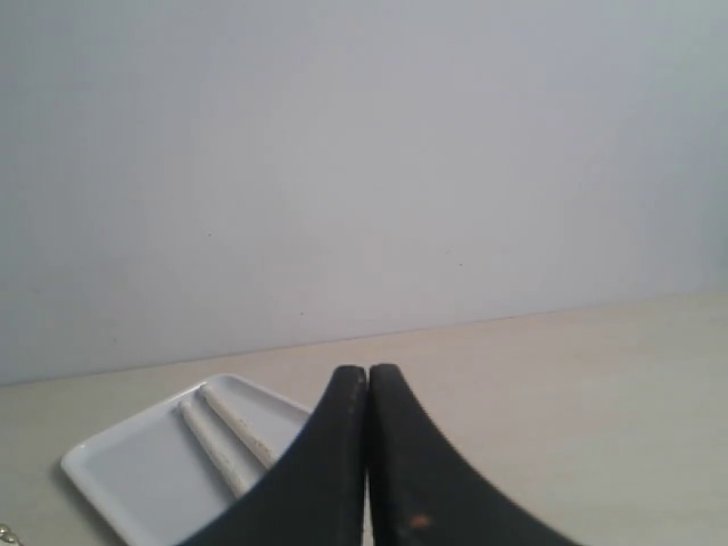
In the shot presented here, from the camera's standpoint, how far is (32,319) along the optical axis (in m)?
0.699

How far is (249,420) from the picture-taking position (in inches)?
22.03

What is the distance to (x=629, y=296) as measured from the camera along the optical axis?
69.5 cm

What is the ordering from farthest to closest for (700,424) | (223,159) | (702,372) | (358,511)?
(223,159) → (702,372) → (700,424) → (358,511)

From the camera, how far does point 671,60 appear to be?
600 millimetres

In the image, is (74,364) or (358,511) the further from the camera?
(74,364)

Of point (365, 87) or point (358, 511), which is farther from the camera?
point (365, 87)

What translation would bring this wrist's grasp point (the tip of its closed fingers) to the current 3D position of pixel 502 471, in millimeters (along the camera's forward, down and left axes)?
(323, 140, -108)

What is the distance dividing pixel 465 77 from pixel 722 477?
1.401 feet

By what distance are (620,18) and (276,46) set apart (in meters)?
0.357

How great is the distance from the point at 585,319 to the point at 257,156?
0.431 meters

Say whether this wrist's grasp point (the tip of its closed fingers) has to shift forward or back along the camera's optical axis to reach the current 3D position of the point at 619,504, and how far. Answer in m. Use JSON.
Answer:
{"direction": "forward", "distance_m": 0.278}

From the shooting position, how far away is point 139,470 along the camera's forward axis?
0.503 metres

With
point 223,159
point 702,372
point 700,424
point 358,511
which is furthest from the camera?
point 223,159

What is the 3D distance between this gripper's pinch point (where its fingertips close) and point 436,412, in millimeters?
436

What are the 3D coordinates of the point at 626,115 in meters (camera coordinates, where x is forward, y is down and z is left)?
(0.619, -0.148, -0.289)

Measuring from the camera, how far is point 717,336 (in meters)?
0.602

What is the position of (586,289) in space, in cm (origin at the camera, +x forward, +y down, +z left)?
(69.1, 4.8, -27.5)

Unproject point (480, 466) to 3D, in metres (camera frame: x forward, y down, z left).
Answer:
(0.453, 0.174, -0.095)

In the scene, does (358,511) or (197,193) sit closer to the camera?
(358,511)

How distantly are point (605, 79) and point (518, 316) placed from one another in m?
0.291

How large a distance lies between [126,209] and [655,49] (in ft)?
1.989

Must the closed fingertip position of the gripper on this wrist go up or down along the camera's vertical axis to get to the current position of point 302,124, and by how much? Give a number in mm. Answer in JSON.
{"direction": "up", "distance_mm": 173}

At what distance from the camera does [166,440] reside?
0.541 meters

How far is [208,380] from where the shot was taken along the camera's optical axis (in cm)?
64.9

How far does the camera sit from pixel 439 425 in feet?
1.676

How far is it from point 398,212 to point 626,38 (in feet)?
0.983
